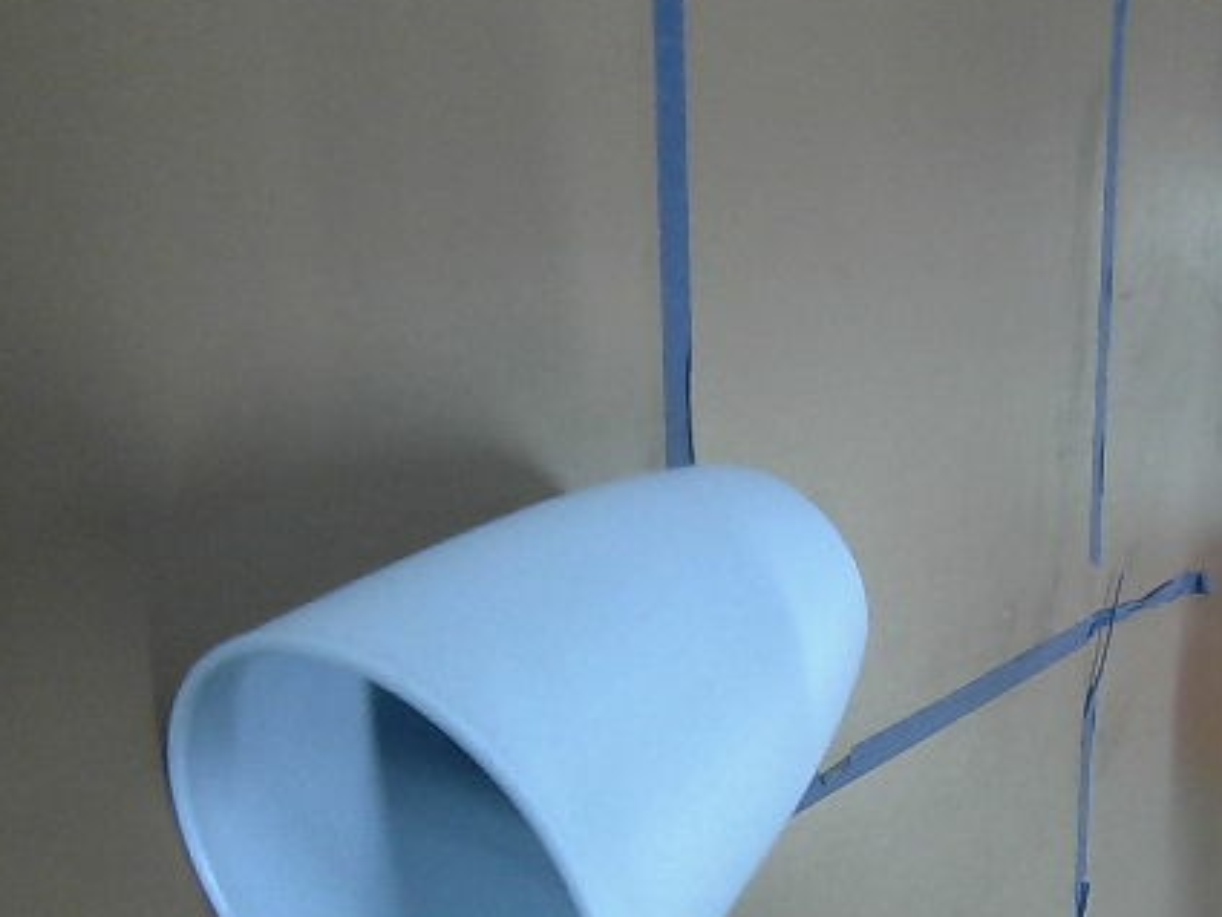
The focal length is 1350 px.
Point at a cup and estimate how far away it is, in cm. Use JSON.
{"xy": [531, 748], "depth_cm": 16.5}
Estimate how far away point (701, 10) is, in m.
0.277
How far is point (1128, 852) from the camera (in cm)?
57.0
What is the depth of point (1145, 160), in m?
0.485
